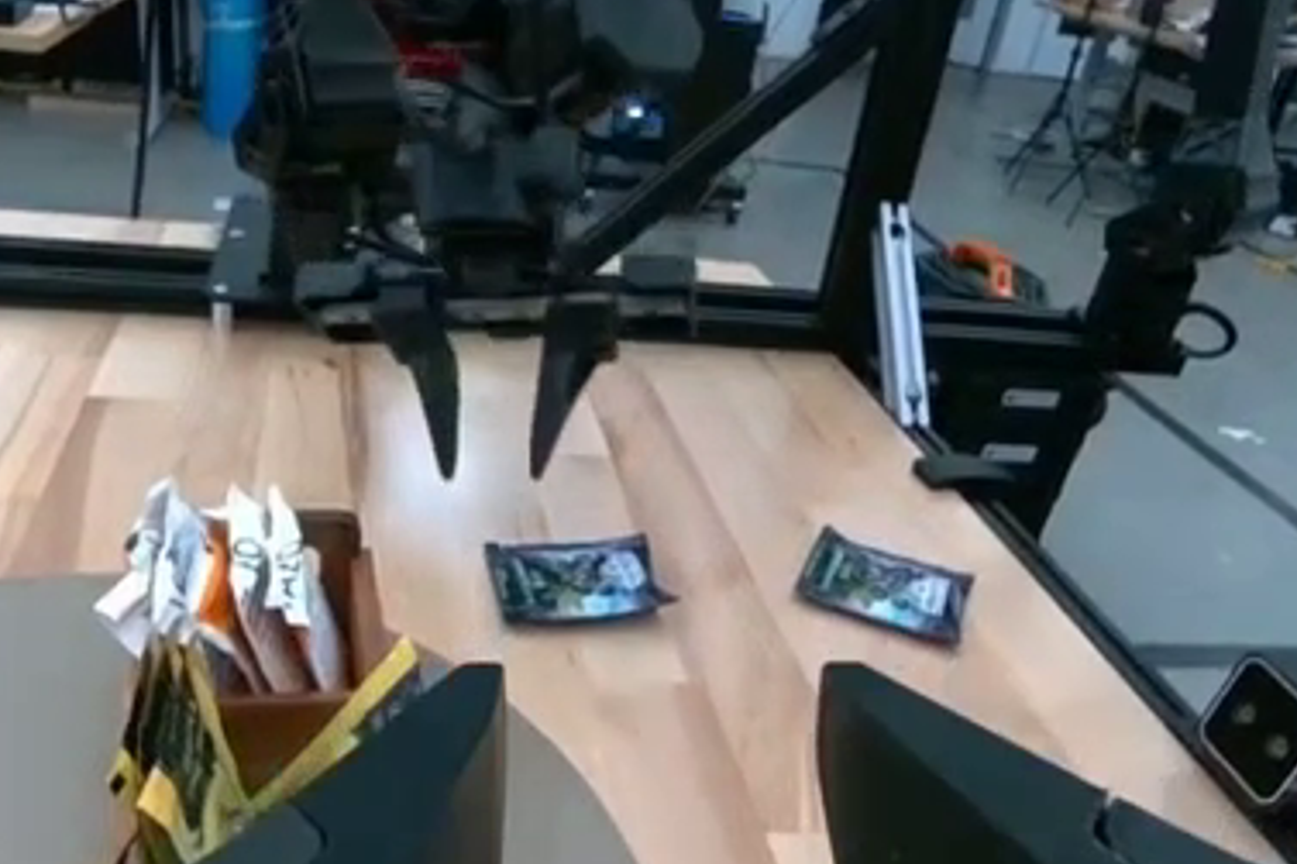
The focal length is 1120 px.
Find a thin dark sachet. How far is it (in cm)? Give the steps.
Position in the image: (569, 583)
Opposite edges: (495, 587), (653, 576)
Size in pixels = √((653 - 495)² + (587 - 576)²) = 158 px
Real size ≈ 7.0 cm
Distance = focal length × real size / size in pixels = 1120 × 7.0 / 158 = 49.6 cm
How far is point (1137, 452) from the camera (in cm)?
286.9
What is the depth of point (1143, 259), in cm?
79.7
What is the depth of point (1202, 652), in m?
2.10
